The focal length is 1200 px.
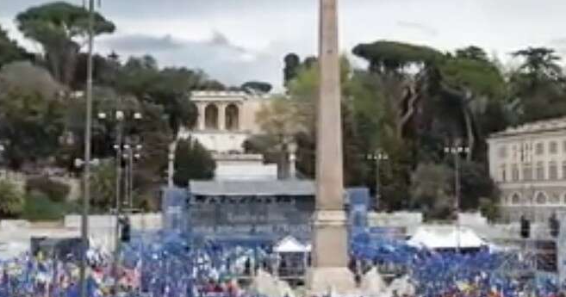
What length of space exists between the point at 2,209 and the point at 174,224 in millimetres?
16707

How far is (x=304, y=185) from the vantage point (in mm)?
70585

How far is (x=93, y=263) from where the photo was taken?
42.3m

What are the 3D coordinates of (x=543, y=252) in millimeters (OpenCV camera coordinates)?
(9127, 3660, 41928)

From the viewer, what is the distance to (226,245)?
59.2 metres

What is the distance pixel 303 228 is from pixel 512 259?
2424 cm

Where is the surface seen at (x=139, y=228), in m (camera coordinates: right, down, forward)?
(-7.93, 4.41, 66.82)

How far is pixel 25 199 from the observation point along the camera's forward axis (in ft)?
258

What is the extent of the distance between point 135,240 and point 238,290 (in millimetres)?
25429

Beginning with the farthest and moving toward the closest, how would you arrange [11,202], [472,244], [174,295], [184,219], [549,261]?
[11,202]
[184,219]
[472,244]
[549,261]
[174,295]

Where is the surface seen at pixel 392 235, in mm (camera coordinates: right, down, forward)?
(5631, 4476, 61769)

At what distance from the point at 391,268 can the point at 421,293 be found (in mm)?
10712

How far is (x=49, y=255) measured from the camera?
49585mm

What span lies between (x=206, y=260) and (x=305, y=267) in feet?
14.2

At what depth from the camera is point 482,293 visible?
30.2 metres

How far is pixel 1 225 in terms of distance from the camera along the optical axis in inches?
2670

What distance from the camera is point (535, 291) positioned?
1230 inches

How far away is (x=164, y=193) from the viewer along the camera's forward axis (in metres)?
65.8

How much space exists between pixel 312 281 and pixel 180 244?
67.7 ft

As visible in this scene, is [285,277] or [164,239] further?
[164,239]

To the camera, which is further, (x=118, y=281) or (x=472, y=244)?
(x=472, y=244)

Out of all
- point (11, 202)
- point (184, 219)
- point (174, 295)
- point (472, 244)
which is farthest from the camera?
point (11, 202)

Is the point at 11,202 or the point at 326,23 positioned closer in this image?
the point at 326,23
